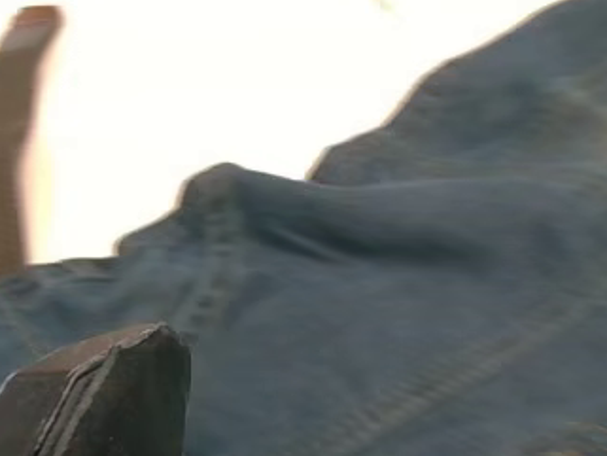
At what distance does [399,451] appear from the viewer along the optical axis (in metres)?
0.216

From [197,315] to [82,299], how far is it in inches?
1.78

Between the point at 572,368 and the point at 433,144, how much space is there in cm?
14.6

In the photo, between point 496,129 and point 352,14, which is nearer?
point 496,129

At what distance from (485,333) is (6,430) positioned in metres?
0.199

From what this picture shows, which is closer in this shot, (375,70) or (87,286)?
(87,286)

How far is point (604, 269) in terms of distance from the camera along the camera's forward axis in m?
0.260

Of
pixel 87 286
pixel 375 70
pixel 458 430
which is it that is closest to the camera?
pixel 458 430

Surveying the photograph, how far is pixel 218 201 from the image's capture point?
0.314 m

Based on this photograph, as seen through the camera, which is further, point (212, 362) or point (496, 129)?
point (496, 129)

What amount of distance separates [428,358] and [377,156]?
0.421ft

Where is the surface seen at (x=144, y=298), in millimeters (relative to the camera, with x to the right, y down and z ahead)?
(-58, 26, 278)

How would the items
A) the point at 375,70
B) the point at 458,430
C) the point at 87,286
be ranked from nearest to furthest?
the point at 458,430
the point at 87,286
the point at 375,70

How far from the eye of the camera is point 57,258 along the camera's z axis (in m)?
0.316

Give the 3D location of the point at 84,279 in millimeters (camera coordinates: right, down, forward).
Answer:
(-82, 20, 288)

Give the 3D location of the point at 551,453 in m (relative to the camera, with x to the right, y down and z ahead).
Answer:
(0.072, 0.066, 0.206)

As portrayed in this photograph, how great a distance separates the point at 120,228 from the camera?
1.078 feet

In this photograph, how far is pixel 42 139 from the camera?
0.380 m

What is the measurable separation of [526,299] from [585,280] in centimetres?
2.4

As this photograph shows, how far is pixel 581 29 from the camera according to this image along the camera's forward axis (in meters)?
0.413

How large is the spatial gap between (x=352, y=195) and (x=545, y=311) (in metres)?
0.094

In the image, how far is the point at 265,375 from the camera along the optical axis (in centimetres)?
24.7

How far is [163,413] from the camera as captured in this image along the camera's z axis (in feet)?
0.296
